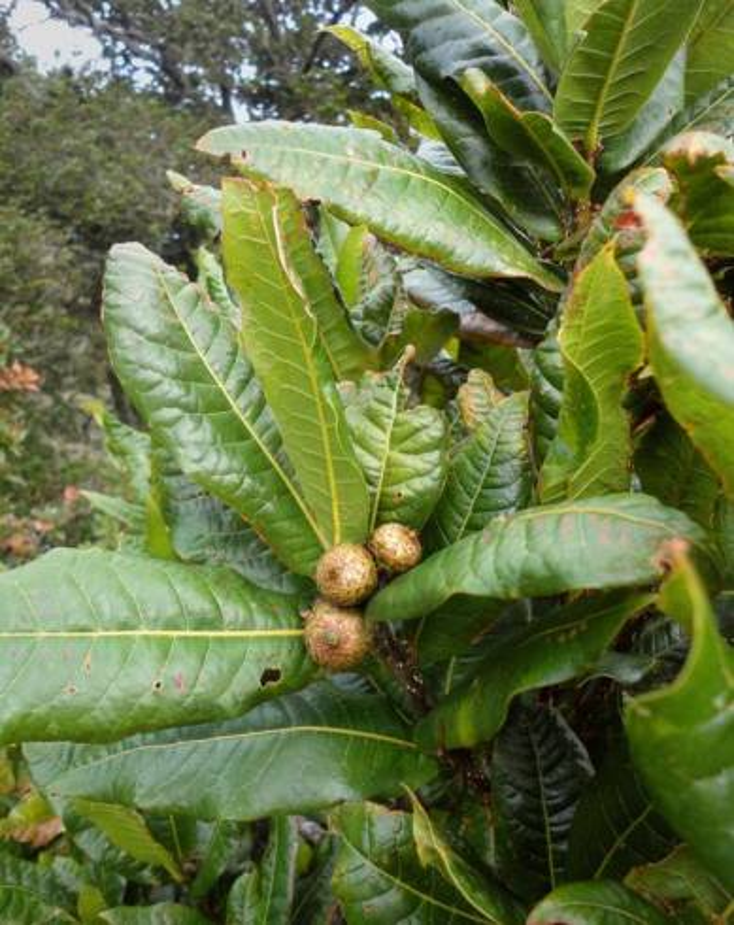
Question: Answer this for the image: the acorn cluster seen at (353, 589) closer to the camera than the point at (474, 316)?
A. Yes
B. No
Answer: A.

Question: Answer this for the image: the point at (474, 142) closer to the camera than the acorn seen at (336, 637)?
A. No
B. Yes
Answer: A.

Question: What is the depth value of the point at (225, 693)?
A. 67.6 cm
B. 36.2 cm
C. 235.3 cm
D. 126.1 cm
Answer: B.

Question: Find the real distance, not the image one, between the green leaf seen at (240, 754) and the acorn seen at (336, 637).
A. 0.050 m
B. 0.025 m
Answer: A.

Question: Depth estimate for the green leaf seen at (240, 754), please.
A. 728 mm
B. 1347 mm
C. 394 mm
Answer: C.

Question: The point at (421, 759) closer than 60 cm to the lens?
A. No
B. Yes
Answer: B.

